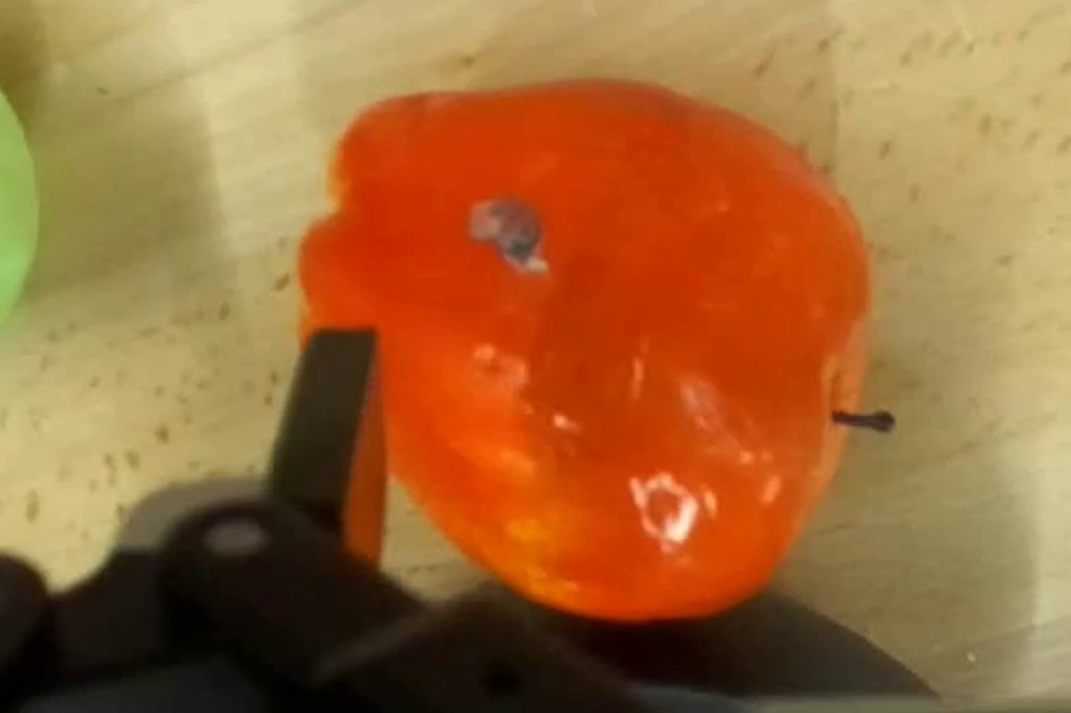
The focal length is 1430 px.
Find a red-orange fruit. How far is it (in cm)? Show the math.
Pixel: (593, 346)
Edge pixels: (305, 238), (831, 428)
Size in pixels = √((831 − 305)² + (428 − 238)²) = 559 px
Real size ≈ 7.6 cm
Distance from the camera = focal length × real size ÷ size in pixels = 1430 × 7.6 ÷ 559 = 19.4 cm
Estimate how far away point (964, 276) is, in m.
0.243
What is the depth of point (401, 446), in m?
0.195
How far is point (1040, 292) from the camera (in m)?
0.243
